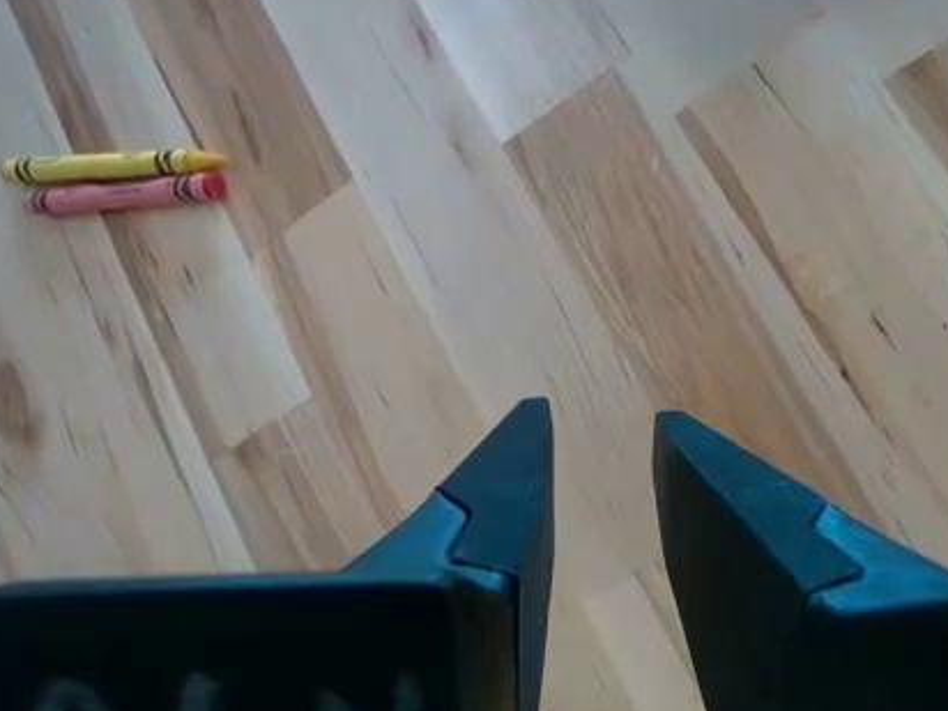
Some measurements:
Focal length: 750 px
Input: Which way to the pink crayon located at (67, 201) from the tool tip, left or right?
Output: left
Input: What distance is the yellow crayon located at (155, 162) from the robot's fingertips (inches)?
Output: 7.9 in
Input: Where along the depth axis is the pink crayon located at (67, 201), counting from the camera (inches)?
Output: 9.9 in
